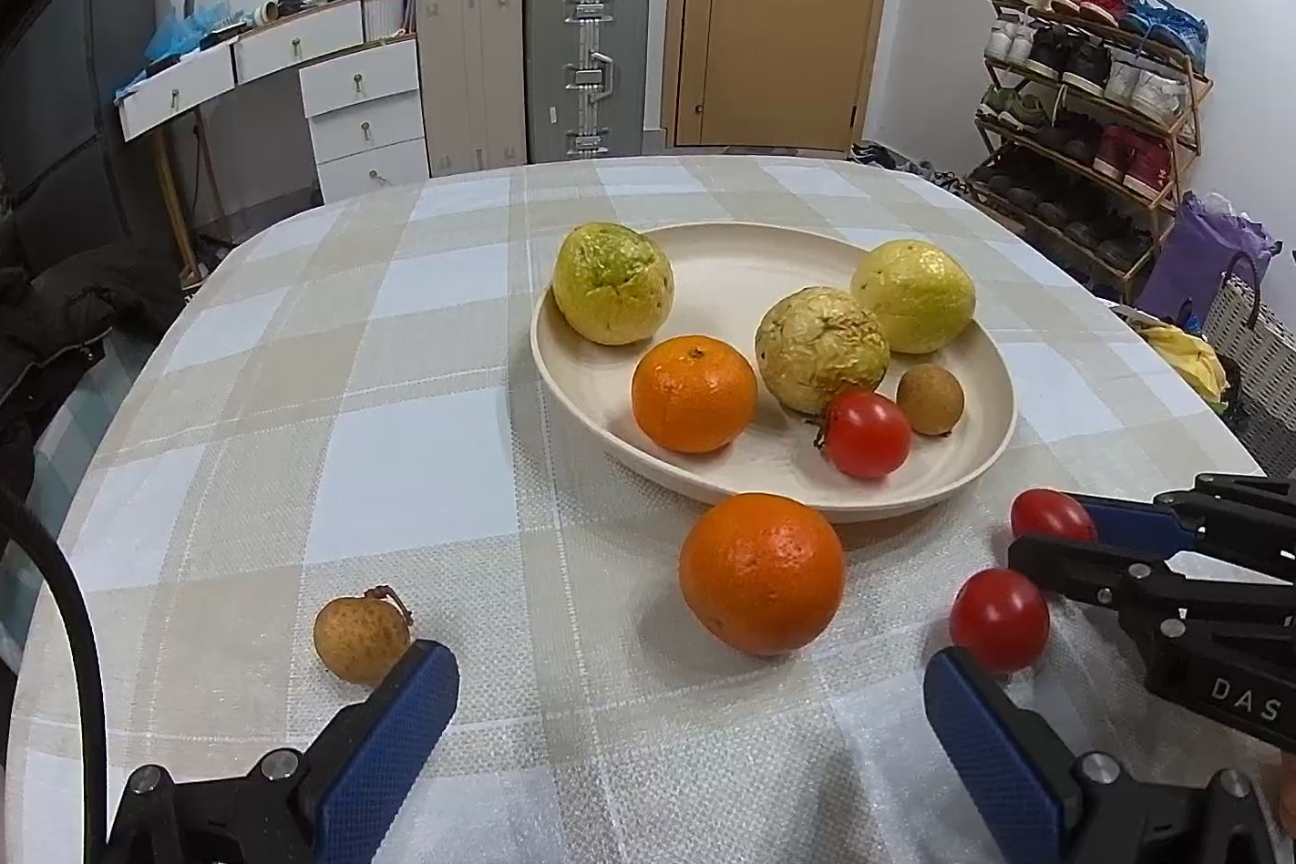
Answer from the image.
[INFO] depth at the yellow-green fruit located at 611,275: 0.233 m
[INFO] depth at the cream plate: 0.326 m
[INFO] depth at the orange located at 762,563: 0.145 m
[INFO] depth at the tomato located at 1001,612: 0.151 m
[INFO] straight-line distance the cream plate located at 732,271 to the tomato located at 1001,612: 0.254 m
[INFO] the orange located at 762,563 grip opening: 0.046 m
